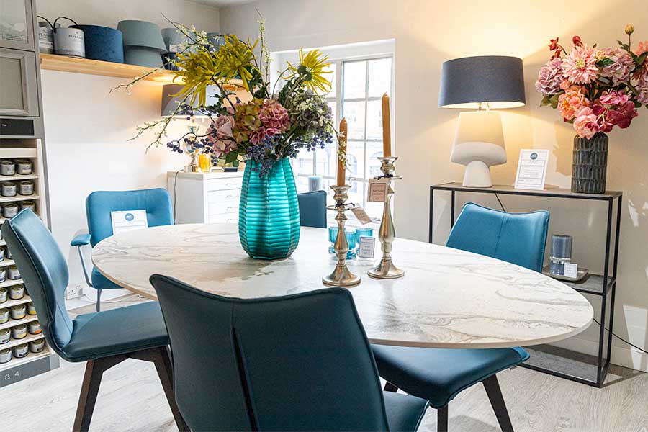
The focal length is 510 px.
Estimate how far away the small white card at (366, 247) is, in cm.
169.8
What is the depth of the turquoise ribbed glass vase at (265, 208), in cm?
172.9
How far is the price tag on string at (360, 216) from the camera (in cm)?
149.8
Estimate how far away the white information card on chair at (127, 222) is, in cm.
313.3
